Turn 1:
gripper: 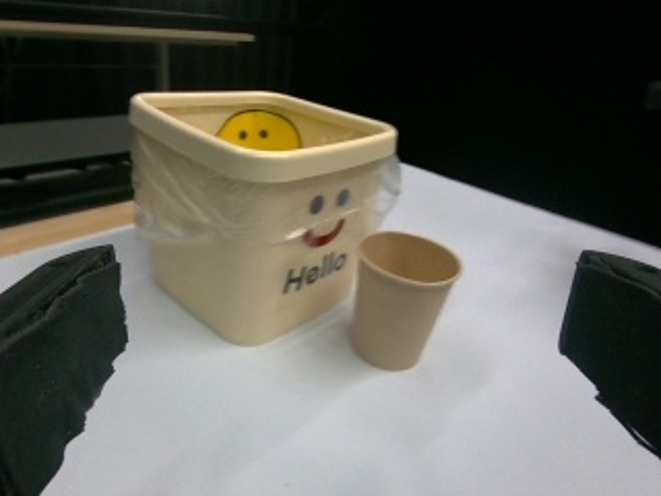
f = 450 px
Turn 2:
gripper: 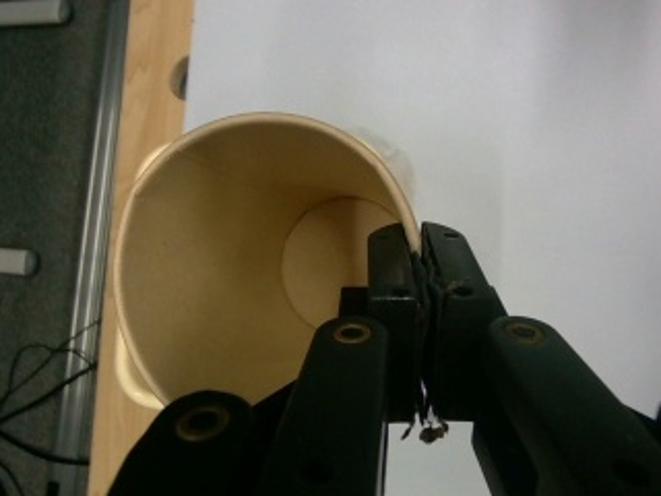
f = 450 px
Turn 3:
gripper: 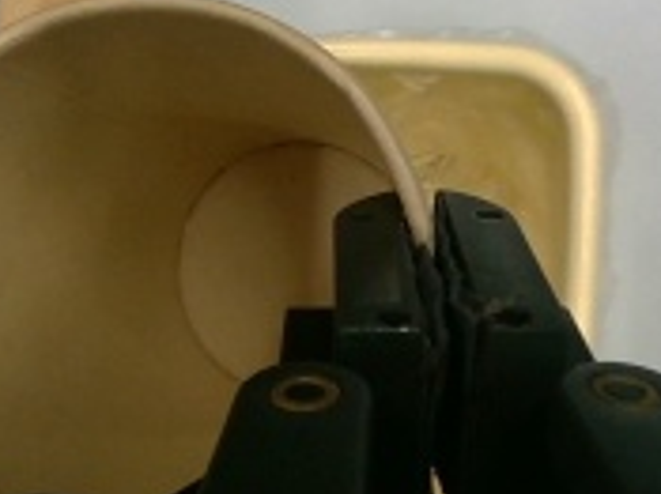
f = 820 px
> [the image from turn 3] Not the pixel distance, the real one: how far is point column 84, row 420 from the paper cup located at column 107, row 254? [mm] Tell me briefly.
Around 36 mm, point to point.
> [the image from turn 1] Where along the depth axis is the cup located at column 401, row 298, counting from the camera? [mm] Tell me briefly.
Depth: 288 mm.
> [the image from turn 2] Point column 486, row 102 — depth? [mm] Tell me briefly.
About 361 mm.
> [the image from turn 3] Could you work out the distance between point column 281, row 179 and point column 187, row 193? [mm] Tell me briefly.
Approximately 22 mm.
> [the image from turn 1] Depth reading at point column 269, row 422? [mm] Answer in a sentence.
It's about 269 mm away.
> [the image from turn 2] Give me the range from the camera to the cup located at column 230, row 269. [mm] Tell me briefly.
Roughly 176 mm from the viewpoint.
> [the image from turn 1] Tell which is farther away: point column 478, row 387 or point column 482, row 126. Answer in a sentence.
The farther one is point column 482, row 126.
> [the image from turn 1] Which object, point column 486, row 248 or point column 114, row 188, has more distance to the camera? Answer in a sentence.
Point column 114, row 188 is the farther one.
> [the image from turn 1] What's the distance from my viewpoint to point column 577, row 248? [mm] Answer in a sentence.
The depth is 575 mm.
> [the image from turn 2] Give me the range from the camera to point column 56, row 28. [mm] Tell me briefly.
Approximately 1455 mm.
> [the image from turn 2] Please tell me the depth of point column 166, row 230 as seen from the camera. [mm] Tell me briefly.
Looks like 144 mm.
